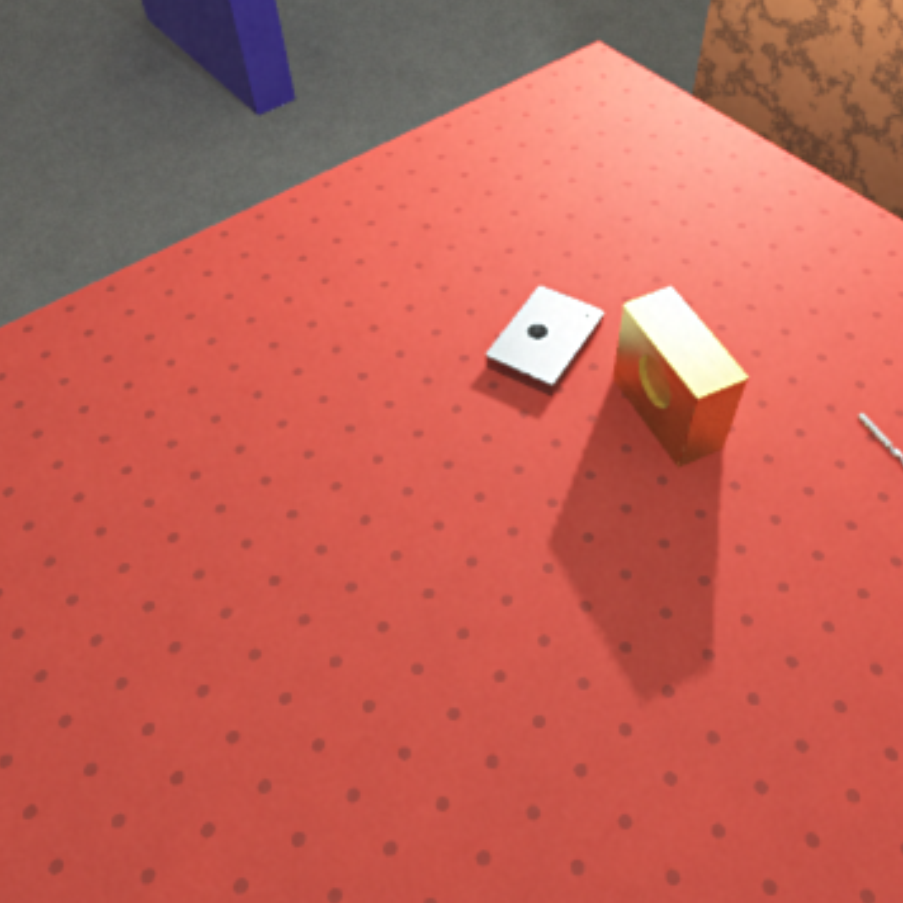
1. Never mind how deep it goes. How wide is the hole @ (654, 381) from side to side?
4 cm
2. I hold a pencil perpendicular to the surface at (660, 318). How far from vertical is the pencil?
0 deg
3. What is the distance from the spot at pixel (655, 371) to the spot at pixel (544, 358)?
9 cm
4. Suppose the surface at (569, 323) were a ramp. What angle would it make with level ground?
0 deg
